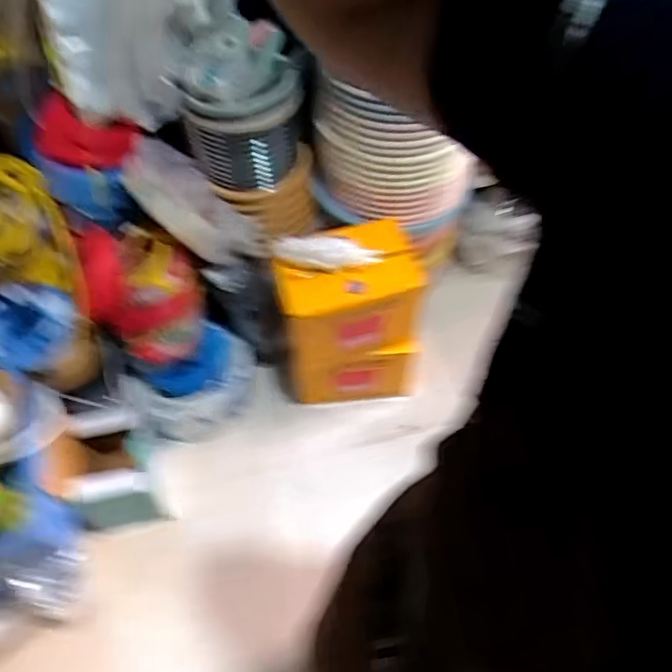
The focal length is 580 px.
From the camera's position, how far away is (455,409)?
5.152 ft

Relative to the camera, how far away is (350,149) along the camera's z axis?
1.22m

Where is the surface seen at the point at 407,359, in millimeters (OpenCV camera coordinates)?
(186, 61, 1493)

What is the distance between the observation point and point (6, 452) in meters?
1.15

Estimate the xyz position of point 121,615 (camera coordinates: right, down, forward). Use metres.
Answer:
(-0.489, 0.637, 1.312)

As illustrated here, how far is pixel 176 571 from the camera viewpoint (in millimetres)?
1396

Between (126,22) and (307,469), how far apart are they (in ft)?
3.69

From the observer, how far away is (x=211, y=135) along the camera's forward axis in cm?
118.8

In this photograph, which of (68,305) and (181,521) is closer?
(68,305)

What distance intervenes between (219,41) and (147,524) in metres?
1.13

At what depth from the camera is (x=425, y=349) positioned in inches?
58.73

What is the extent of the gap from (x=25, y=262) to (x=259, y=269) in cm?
54.2

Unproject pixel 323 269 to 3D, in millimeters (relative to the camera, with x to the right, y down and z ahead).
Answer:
(-28, -146, 1264)

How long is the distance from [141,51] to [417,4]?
1.22 m

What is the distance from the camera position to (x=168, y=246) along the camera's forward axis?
4.280ft

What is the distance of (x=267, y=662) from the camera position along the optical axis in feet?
4.19

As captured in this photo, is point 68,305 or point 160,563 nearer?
point 68,305

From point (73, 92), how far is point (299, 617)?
4.167 feet

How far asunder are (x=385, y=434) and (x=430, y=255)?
499 mm

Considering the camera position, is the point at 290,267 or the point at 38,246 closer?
the point at 290,267

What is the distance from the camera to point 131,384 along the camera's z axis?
1.52 m
